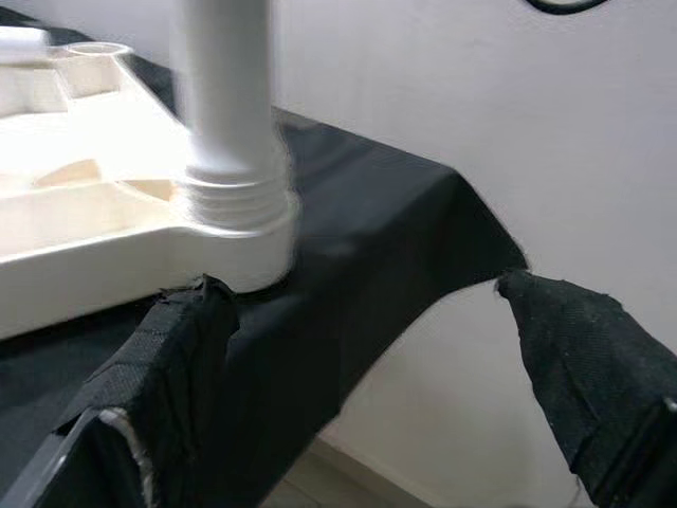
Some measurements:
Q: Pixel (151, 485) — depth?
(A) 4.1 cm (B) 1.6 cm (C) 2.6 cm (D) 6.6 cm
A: (D) 6.6 cm
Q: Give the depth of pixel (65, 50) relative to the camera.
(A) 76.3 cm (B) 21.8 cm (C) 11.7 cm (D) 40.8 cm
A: (D) 40.8 cm
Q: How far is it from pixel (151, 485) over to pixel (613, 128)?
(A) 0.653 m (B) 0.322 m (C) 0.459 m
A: (C) 0.459 m
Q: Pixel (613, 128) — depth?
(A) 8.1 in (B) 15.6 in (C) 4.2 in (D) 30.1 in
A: (B) 15.6 in
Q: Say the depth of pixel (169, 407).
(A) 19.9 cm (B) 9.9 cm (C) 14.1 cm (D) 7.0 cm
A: (D) 7.0 cm
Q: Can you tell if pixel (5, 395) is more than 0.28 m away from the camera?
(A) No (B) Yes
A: (A) No
